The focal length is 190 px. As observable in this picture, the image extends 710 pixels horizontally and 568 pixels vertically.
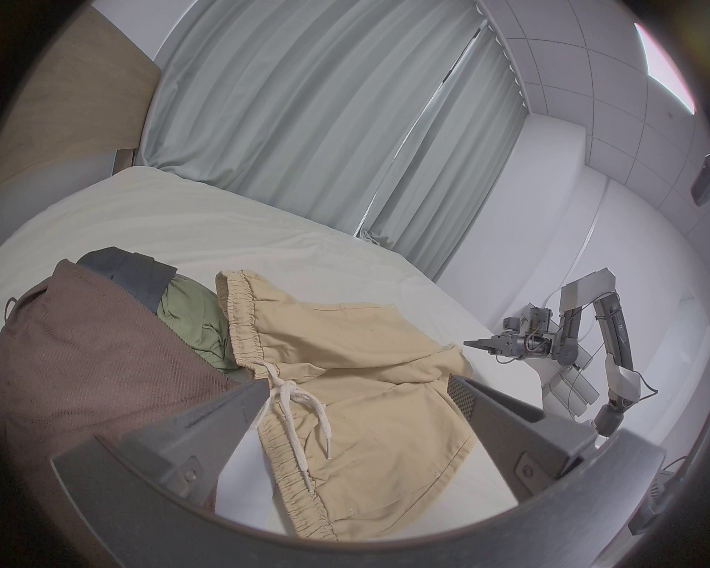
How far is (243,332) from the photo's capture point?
17.5 centimetres

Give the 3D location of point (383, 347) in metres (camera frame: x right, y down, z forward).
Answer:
(0.048, 0.104, 0.304)

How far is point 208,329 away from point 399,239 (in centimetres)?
171.5

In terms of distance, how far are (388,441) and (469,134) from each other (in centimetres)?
205.6

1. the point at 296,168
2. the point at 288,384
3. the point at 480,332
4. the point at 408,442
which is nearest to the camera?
the point at 288,384

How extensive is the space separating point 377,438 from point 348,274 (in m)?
0.49

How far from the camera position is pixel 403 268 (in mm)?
1242

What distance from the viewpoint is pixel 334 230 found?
4.109 feet

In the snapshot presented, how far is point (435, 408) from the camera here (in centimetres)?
27.7

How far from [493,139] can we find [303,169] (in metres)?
1.91

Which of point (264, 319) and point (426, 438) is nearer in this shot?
point (264, 319)

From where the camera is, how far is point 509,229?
5.689ft

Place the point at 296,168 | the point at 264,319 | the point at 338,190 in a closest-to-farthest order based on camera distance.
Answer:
the point at 264,319, the point at 296,168, the point at 338,190

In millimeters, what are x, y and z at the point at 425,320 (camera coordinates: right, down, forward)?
(236, 121, 612)

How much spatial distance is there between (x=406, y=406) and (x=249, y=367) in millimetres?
242

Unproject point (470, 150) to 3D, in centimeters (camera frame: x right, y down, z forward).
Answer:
(105.0, -121.6, 135.6)

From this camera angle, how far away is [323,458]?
5.48 inches

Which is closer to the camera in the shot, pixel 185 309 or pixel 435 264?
pixel 185 309

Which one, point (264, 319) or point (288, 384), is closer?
point (288, 384)

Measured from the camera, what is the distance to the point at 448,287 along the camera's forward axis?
2.17 meters

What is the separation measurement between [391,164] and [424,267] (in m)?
1.15

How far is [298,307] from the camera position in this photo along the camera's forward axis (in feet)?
0.72

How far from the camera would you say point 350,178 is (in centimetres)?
113.2
